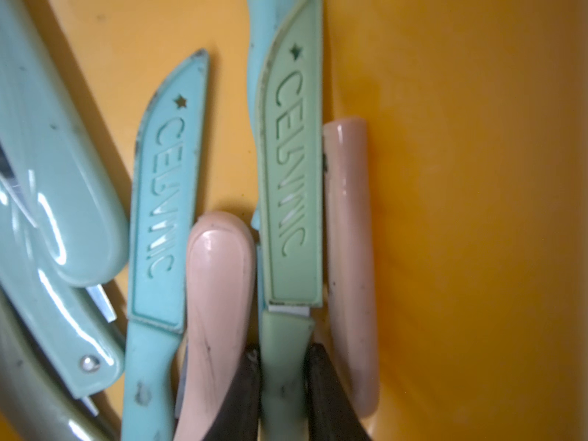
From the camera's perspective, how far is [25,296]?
70mm

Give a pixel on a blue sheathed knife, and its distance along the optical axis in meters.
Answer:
(168, 190), 0.075 meters

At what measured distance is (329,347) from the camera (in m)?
0.092

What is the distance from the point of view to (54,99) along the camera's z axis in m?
0.062

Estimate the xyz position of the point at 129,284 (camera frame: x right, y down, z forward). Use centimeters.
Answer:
(-5.4, 1.9, 7.7)

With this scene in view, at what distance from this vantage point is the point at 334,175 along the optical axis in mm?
75

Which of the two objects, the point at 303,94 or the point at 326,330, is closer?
the point at 303,94

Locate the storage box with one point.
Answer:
[477,229]

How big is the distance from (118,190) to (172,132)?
0.026 metres

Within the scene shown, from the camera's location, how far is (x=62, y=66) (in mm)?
68

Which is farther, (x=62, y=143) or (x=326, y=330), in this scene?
(x=326, y=330)

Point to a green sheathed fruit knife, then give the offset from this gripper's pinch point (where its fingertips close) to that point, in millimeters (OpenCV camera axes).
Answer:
(290, 171), offset (4, -64, -22)

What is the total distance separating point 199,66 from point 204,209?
1.60 inches

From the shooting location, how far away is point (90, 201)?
0.068 meters

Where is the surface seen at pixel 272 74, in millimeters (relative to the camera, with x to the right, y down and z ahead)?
(-6, -38, 68)

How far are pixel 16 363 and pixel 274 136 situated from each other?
107 millimetres

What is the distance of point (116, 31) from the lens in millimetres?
70

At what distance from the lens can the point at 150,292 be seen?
0.078 meters

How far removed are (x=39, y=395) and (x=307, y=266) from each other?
10.0 cm

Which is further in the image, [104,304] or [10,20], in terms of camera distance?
[104,304]
